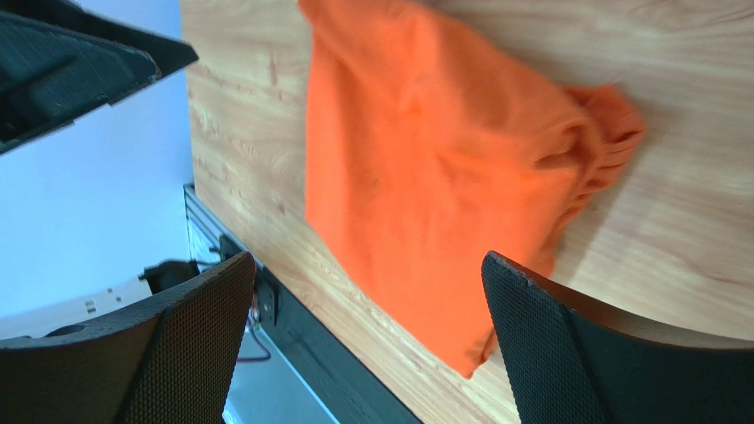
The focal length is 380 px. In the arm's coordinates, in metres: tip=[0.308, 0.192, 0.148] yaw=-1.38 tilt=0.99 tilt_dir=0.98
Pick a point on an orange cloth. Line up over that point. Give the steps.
Orange cloth: at (464, 153)
Going straight down, the gripper lands at: (501, 210)
Gap right in the image ≈ -0.023 m
Gap up in the image ≈ 0.031 m
Image right, in the arm's axes = (cos(yaw), sin(yaw)) = (cos(-1.38), sin(-1.38)) = (0.190, -0.982)
Image up, in the arm's axes = (-sin(yaw), cos(yaw)) = (0.982, 0.190)
Move = gap right * image right + gap up * image up = -0.023 * (0.190, -0.982) + 0.031 * (0.982, 0.190) = (0.026, 0.028) m
New position = tip + move = (0.308, 0.192) + (0.026, 0.028) = (0.334, 0.220) m
Distance to move = sqrt(0.026^2 + 0.028^2) = 0.038 m
Lined up already (within 0.02 m)? 0.038 >= 0.02, so no
